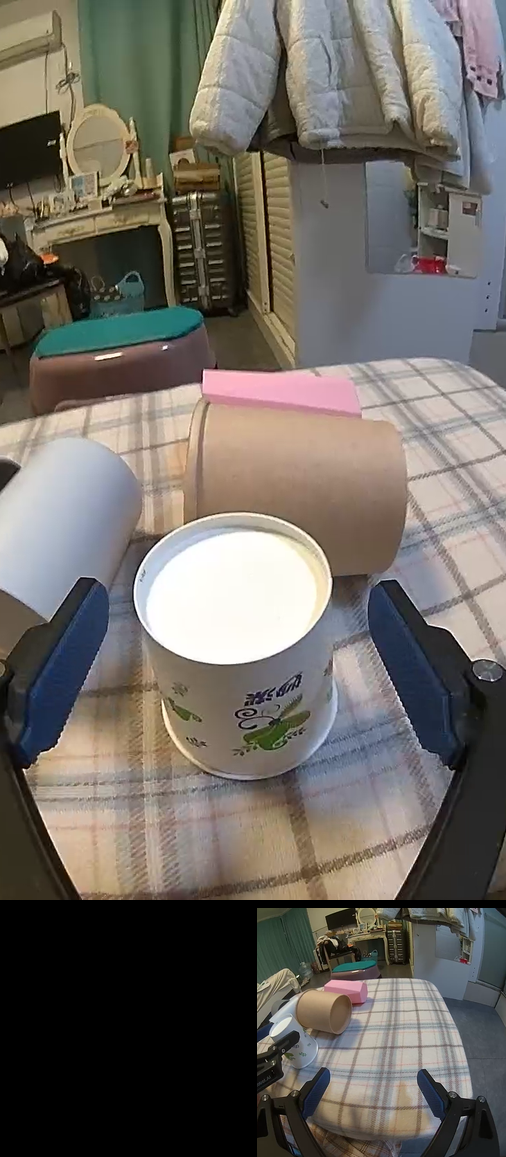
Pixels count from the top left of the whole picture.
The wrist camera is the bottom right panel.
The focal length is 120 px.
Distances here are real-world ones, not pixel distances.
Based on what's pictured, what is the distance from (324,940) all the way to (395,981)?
166.1 centimetres

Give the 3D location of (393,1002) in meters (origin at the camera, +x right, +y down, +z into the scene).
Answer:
(0.027, -0.072, 0.272)

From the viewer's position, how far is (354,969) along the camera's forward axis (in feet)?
2.072

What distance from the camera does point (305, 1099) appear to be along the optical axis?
0.191 ft

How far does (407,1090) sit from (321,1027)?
17.1 cm

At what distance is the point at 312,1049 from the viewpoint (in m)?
0.184

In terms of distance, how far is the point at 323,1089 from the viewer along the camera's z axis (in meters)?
0.087

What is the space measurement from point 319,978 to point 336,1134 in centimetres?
269.8

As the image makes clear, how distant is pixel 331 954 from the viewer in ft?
4.733

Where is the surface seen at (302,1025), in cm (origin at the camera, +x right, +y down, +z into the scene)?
(-15.9, -1.6, 20.1)

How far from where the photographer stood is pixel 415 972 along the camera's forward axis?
101.7 centimetres

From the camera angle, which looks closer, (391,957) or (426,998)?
(426,998)

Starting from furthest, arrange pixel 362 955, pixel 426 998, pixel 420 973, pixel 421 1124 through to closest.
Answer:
pixel 362 955, pixel 420 973, pixel 426 998, pixel 421 1124

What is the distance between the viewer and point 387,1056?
0.178m

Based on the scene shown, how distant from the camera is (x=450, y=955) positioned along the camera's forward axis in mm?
797

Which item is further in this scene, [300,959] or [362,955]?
[300,959]

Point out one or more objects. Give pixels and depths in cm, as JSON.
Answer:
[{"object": "checked blanket", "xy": [402, 1030], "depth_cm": 20.9}]

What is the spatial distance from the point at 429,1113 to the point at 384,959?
2.578 metres
